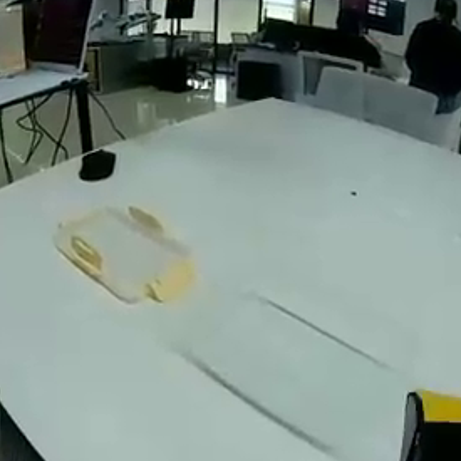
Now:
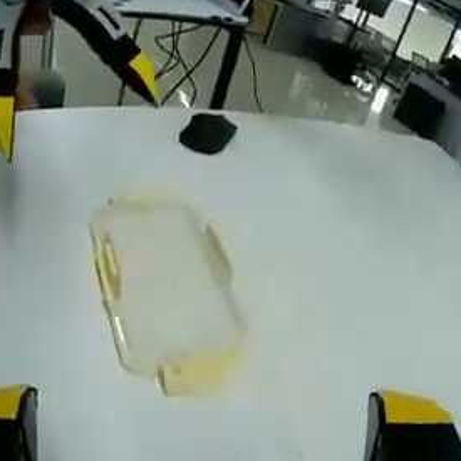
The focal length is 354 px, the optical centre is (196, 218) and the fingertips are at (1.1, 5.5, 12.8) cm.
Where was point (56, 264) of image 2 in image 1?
[43, 276]
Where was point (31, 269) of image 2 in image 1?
[30, 284]
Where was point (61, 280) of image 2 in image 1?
[53, 281]
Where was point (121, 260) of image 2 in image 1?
[93, 246]
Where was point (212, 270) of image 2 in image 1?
[143, 234]
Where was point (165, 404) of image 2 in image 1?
[162, 308]
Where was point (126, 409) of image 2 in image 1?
[140, 320]
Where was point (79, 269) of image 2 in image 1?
[61, 269]
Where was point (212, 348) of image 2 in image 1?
[173, 267]
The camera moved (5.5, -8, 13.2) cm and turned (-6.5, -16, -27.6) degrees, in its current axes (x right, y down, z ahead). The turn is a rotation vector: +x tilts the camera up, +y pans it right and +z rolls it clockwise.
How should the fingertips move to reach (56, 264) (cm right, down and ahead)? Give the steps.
Match in image 1: (43, 276)
Lens distortion: noticeable, but triangulation still works here
Without the rotation = (43, 276) rotated by (6.5, 16, 27.6) degrees = (148, 185)
Parallax in x = 148 − 56 = 92 px
Pixels from centre = 148 − 196 = -48 px
Depth = (focal length × move right − pixels from centre × move ahead) / parallax = (354 × 5.5 − (-48) × 13.2) / 92 = (1947 − (-633.6)) / 92 = 2580.6 / 92 = 28.1 cm
Right of the camera ≈ -11.8 cm
Down from the camera ≈ 3.9 cm
From the fingertips = (right, down, depth) − fingertips = (-11.8, 3.9, 28.1) − (1.1, 5.5, 12.8) = (-12.9, -1.6, 15.3) cm
Would closing now pinch that exact spot? no
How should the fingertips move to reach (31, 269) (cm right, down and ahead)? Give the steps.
Match in image 1: (30, 284)
Lens distortion: noticeable, but triangulation still works here
Without the rotation = (30, 284) rotated by (6.5, 16, 27.6) degrees = (135, 186)
Parallax in x = 135 − 31 = 104 px
Pixels from centre = 135 − 196 = -61 px
Depth = (focal length × move right − pixels from centre × move ahead) / parallax = (354 × 5.5 − (-61) × 13.2) / 104 = (1947 − (-805.2)) / 104 = 2752.2 / 104 = 26.5 cm
Right of the camera ≈ -13.5 cm
Down from the camera ≈ 4.2 cm
From the fingertips = (right, down, depth) − fingertips = (-13.5, 4.2, 26.5) − (1.1, 5.5, 12.8) = (-14.6, -1.3, 13.7) cm
Would closing now pinch that exact spot? no
